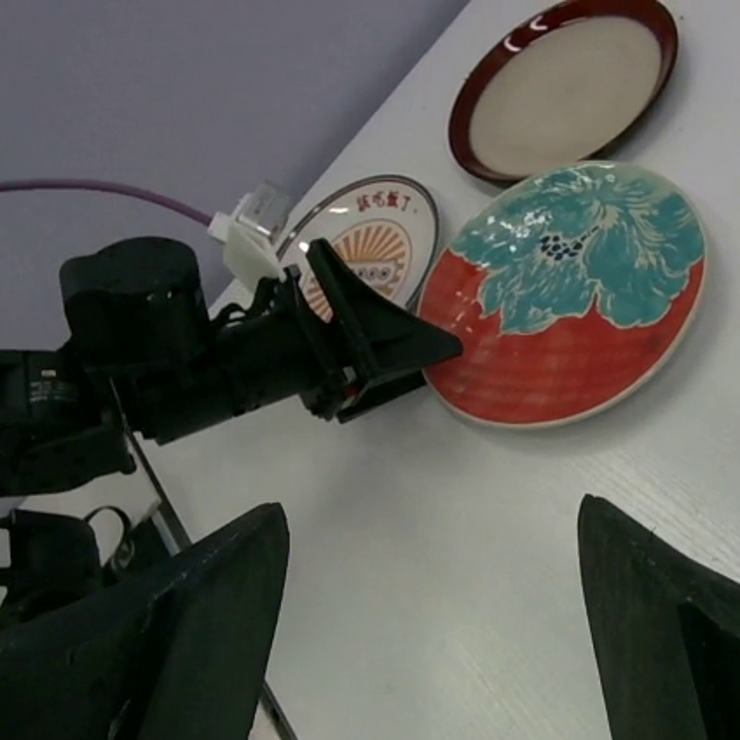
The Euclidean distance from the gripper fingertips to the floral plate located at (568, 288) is 368 mm.
